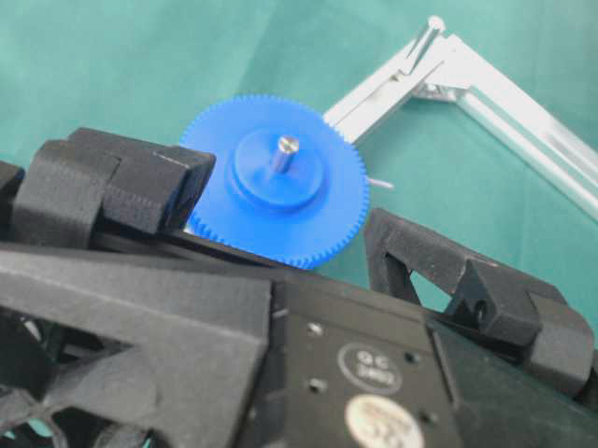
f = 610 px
(1) Depth estimate for pixel (113, 101), please. Report lengths in cm. Round it. Answer in JSON.
Solution: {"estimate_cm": 42}
(2) What depth does the camera see pixel (525, 171) at (cm)? Round it. Answer in JSON.
Solution: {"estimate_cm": 44}
(3) Say how far pixel (525, 171) is from pixel (346, 125). Report lengths in cm. Round it. Answer in JSON.
Solution: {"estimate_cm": 14}
(4) Report the point-to-point distance between pixel (464, 138) and pixel (401, 141). Report lengths in cm. Round it. Answer in JSON.
Solution: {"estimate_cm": 5}
